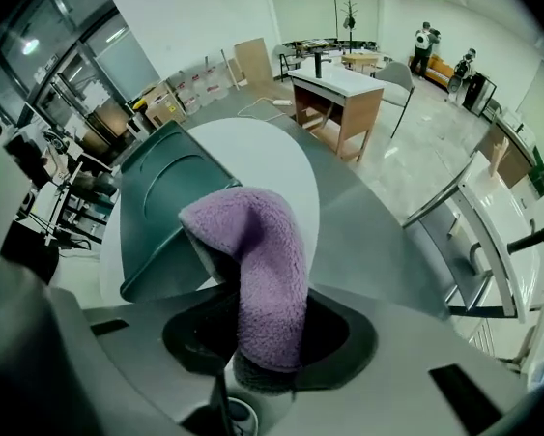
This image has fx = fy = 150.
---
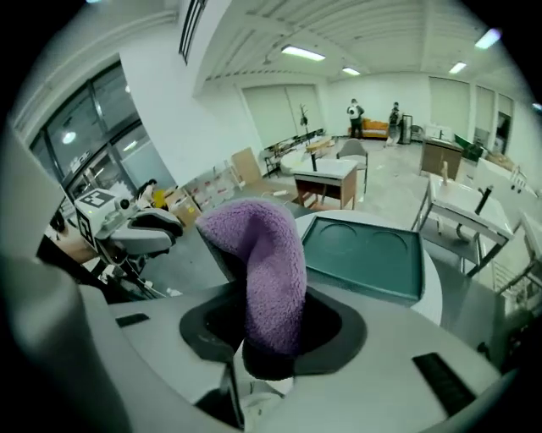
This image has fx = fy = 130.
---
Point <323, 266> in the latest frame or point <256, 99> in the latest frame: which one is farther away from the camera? point <256, 99> in the latest frame
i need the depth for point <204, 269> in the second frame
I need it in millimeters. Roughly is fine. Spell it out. one thousand three hundred thirty-three millimetres
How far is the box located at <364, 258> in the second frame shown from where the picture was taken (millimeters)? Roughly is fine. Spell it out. two hundred two millimetres
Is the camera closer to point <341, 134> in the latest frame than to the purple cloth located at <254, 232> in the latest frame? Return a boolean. false
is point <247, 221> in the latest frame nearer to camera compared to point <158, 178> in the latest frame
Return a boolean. true
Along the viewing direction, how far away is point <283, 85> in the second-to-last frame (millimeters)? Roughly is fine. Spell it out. two thousand one hundred forty-four millimetres
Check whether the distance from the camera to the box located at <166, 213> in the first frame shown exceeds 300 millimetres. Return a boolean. false
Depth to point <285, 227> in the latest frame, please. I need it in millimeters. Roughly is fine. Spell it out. eighty-six millimetres
